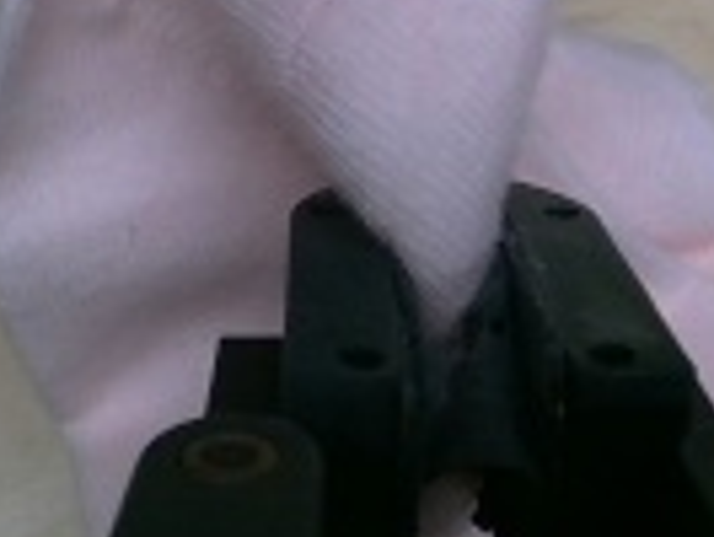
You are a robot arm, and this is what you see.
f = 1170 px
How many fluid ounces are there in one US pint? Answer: There are 16 US fluid ounces in one US pint.
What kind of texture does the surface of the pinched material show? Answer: It has fine, closely spaced ribbed lines running across it.
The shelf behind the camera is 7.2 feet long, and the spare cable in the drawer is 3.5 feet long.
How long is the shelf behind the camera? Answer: The shelf behind the camera is 7.2 feet long.
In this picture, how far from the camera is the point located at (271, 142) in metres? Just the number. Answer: 0.110
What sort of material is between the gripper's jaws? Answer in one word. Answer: Fabric
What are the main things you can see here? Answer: Pale pink fabric, black gripper jaws, a beige surface
